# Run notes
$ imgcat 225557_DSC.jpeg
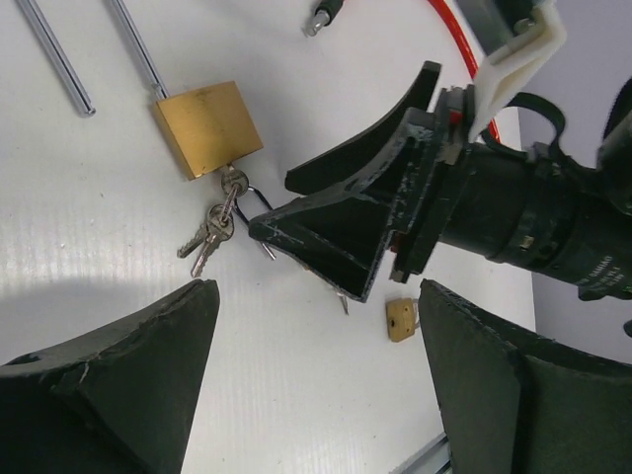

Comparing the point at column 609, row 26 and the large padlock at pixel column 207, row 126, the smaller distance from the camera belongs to the large padlock at pixel column 207, row 126.
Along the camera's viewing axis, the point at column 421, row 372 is 40.0cm out.
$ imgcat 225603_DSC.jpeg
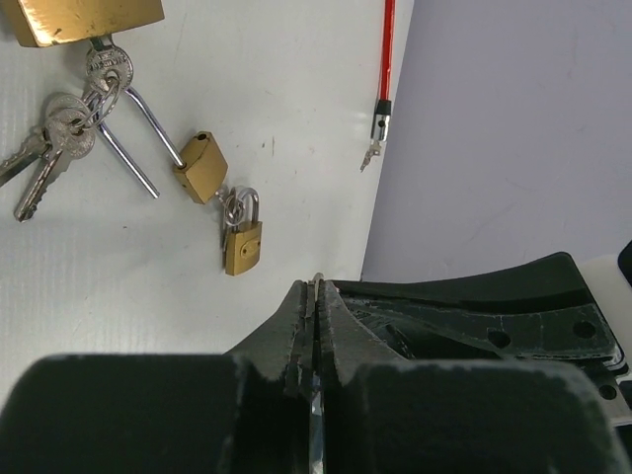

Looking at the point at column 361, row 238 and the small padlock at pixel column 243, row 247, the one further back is the point at column 361, row 238.
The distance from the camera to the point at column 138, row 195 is 17.9cm.
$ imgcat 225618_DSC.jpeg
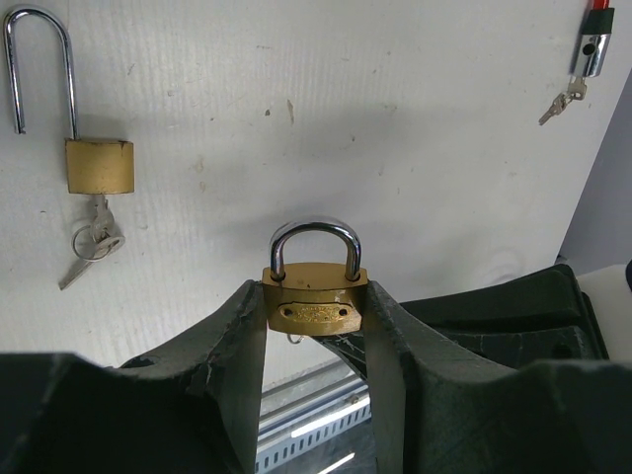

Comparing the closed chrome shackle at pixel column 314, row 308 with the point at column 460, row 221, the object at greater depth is the point at column 460, row 221.
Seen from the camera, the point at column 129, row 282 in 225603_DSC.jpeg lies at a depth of 18.6cm.
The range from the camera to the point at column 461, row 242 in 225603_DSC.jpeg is 76.5cm.
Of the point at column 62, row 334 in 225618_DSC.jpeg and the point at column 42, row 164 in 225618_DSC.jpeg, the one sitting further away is the point at column 62, row 334 in 225618_DSC.jpeg.
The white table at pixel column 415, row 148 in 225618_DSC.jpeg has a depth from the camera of 32.2cm.
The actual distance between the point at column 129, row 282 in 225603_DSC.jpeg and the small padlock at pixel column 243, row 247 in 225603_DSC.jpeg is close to 9.0cm.
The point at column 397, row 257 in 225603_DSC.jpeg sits 80.9cm from the camera.
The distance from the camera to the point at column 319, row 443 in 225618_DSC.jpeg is 43.2cm.
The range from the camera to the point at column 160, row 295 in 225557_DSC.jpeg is 20.9cm.
